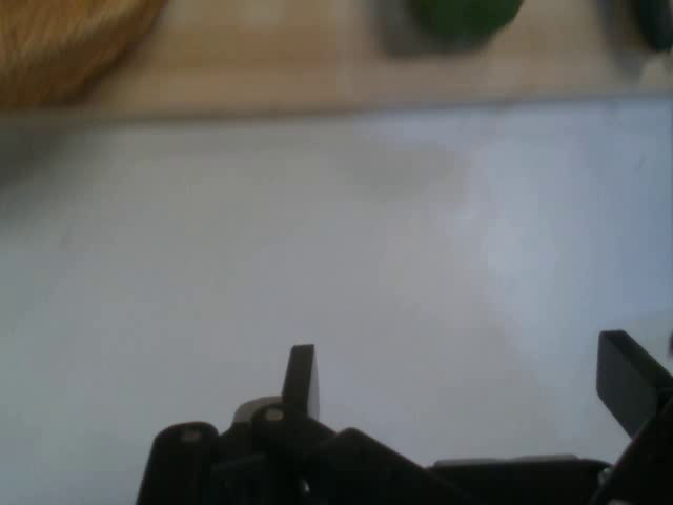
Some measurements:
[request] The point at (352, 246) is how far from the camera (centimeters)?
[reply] 37 cm
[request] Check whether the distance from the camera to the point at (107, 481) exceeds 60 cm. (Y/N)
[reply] N
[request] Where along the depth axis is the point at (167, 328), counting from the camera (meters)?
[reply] 0.35 m
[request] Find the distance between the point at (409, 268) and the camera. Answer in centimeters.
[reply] 37 cm
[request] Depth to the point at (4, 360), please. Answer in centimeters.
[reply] 34 cm
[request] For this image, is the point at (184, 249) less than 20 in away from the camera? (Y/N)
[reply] Y
